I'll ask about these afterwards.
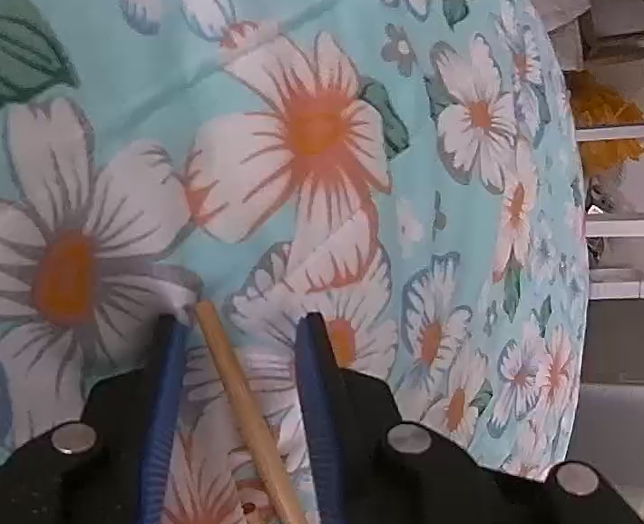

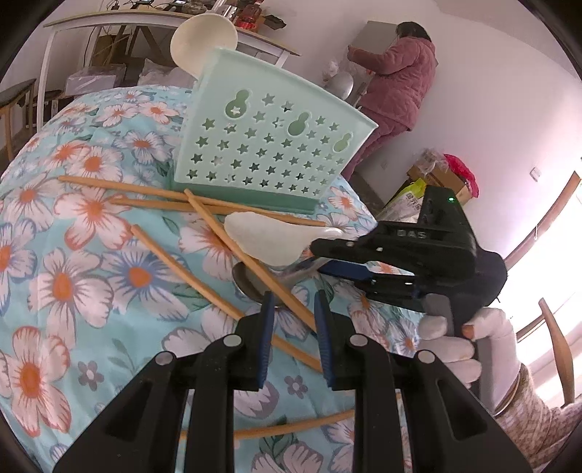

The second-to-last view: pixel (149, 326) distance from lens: 0.09 m
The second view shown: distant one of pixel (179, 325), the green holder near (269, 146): the green holder near (269, 146)
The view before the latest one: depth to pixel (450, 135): 0.20 m
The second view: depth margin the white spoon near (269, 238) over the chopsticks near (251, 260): 0.03 m
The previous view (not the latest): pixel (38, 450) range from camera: 0.07 m
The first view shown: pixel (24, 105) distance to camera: 0.07 m
